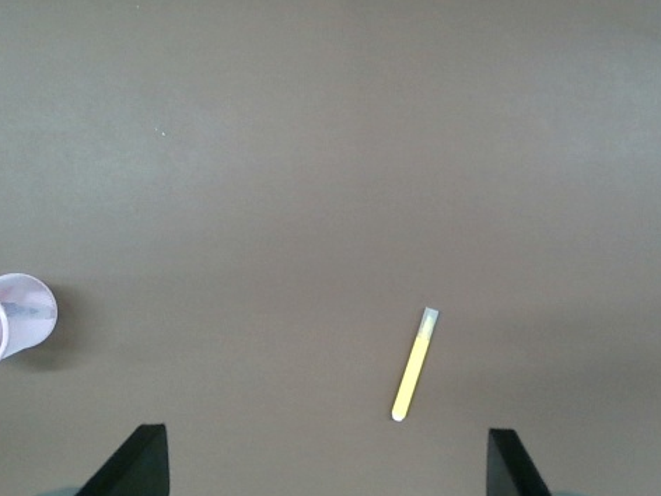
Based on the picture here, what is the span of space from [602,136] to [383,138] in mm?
254

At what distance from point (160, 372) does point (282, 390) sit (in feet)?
0.448

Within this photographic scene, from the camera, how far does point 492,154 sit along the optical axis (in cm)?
60.1

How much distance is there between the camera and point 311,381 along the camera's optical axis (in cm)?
61.8

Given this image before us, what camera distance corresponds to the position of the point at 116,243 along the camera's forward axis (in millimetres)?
608

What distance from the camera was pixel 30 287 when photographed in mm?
581

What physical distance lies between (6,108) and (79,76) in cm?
8.4

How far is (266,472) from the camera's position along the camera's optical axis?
0.626m

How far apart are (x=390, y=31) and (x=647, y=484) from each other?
0.614 m

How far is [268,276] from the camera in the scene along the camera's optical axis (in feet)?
2.003

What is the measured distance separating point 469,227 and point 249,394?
1.023 ft

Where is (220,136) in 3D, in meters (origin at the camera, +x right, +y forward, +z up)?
(-0.119, 0.600, 0.122)

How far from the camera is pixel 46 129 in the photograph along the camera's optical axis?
1.969ft

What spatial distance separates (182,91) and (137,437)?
51.6 cm

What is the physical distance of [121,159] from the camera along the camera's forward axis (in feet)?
1.975

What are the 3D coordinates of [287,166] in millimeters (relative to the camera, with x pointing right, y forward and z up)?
(-46, 602, 90)

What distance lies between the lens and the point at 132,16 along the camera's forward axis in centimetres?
59.2

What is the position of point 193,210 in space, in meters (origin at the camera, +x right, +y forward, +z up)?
(-0.149, 0.606, 0.041)
